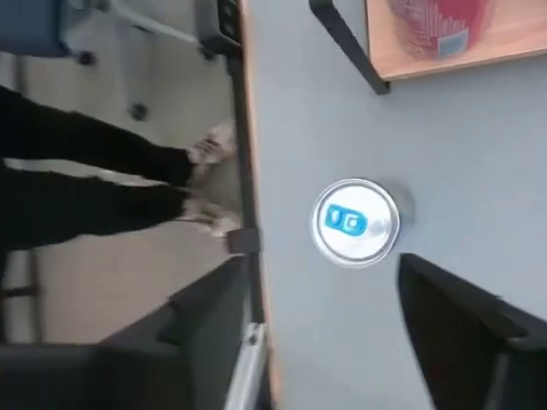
Can you measure point (95, 23) to the lone blue can @ (356, 222)?
=> 68.2 in
Depth to the lone blue can @ (356, 222), please.
=> 8.3 in
Between point (272, 153) and point (300, 218), what's the distance?
=> 2.9 in
Say how much deeper point (95, 23) sits than point (272, 153).
=> 45.8 in
Which of the two, point (300, 218) or point (198, 237), is further from the camera?
=> Point (198, 237)
For this image, determine the depth of point (178, 72).
=> 51.9 in
